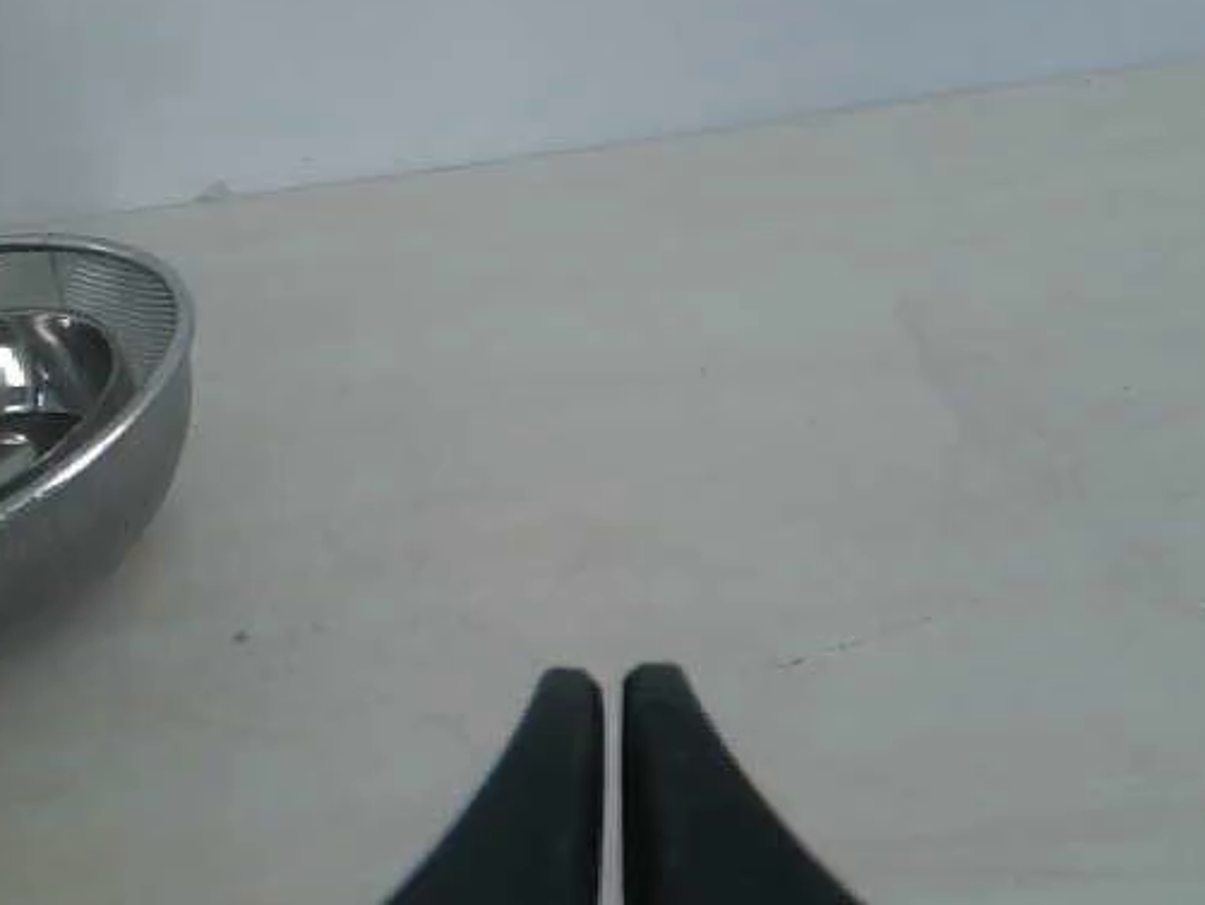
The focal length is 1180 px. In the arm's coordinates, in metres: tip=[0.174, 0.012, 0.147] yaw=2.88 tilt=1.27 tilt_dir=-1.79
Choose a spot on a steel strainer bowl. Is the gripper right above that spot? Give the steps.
Steel strainer bowl: pixel (25, 375)
Going straight down, the gripper lands: below the picture
Offset right in the picture ~ -0.226 m
Offset up in the picture ~ 0.275 m
Picture right, in the arm's axes = (cos(yaw), sin(yaw)) = (cos(2.88), sin(2.88)) = (-0.966, 0.259)
Picture up, in the arm's axes = (-sin(yaw), cos(yaw)) = (-0.259, -0.966)
Move = offset right * picture right + offset up * picture up = -0.226 * (-0.966, 0.259) + 0.275 * (-0.259, -0.966) = (0.147, -0.324) m
Goal = tip + move = (0.174, 0.012) + (0.147, -0.324) = (0.321, -0.312) m
Length of the move = sqrt(0.147**2 + (-0.324)**2) = 0.356 m
Lined up (within 0.02 m)? 0.356 >= 0.02, so no
